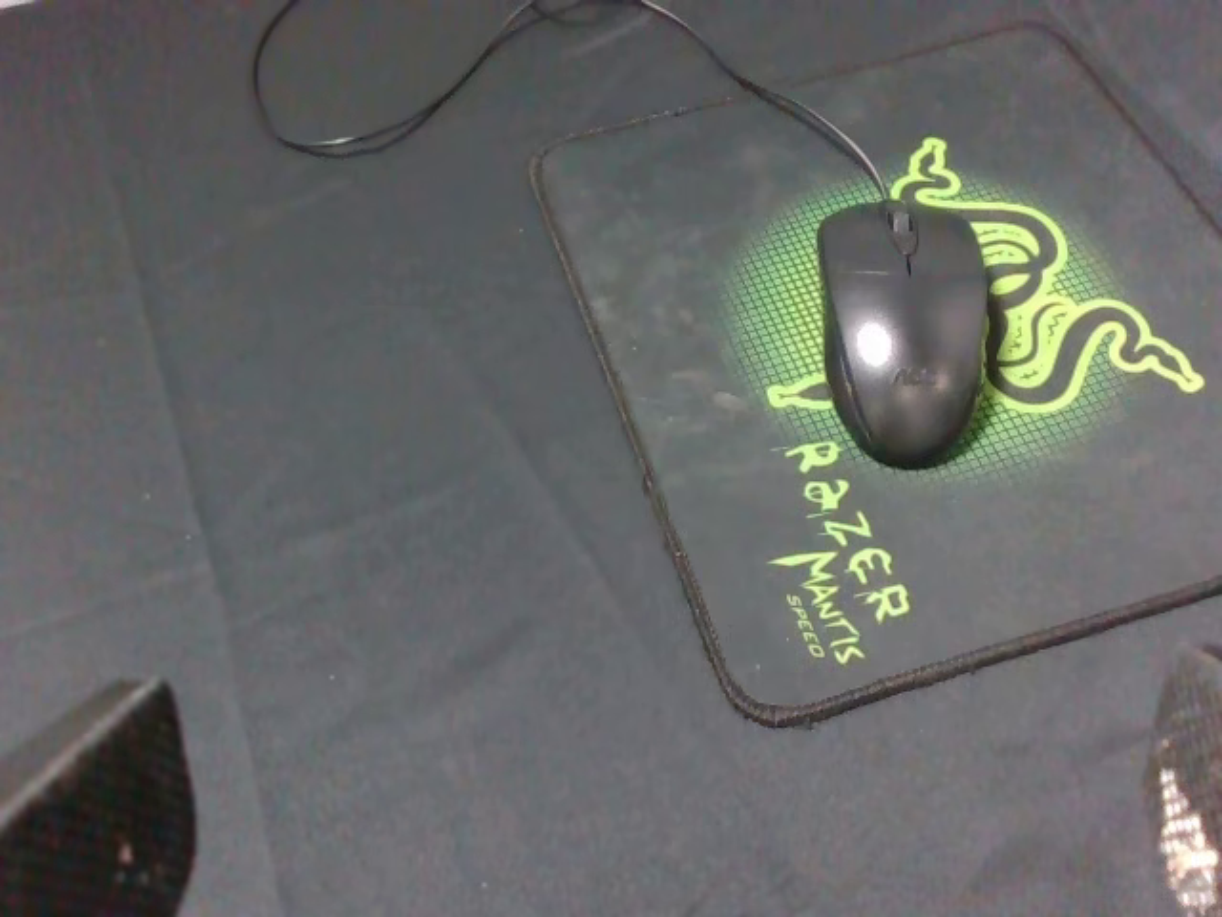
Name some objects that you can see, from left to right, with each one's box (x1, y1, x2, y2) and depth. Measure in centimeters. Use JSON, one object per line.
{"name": "black mouse pad", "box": [533, 29, 1222, 726], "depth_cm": 39.4}
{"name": "black computer mouse", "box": [817, 201, 989, 468], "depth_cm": 40.2}

